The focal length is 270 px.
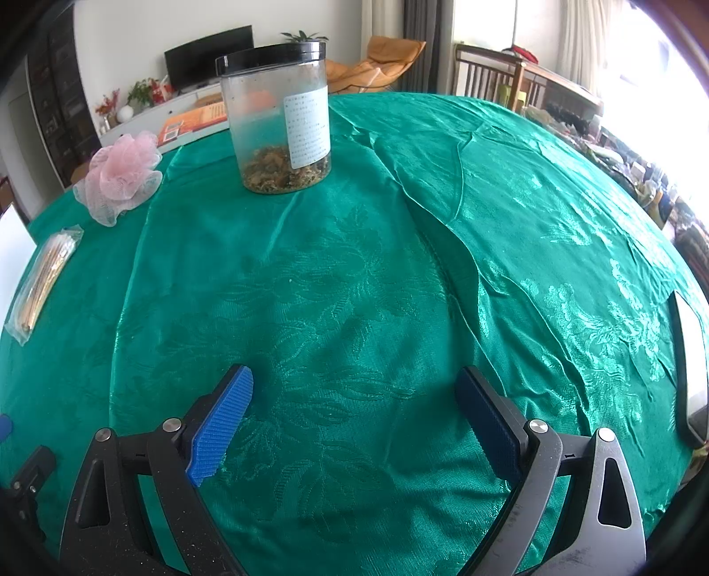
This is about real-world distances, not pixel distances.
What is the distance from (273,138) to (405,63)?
81.48 inches

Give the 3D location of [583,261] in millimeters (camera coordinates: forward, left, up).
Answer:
(158, -186, 25)

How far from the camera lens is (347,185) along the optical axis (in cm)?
20.7

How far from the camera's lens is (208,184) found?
0.734 feet

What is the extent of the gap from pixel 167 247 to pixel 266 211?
8.3 cm

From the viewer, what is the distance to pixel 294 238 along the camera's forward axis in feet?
0.56

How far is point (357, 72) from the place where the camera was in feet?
4.20

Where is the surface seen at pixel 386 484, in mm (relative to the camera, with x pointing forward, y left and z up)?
(86, -14, -73)

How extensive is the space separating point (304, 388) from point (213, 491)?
2.51 inches

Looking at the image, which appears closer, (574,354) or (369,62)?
(574,354)

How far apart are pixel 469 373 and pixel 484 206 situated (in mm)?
151

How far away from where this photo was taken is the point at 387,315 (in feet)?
0.44

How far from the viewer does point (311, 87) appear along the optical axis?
5.87 inches

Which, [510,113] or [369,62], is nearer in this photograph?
[510,113]

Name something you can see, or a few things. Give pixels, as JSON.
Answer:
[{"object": "black lid", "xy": [274, 55]}]

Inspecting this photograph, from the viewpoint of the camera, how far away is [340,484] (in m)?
0.09

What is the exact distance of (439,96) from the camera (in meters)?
0.45

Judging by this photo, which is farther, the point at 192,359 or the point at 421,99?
the point at 421,99
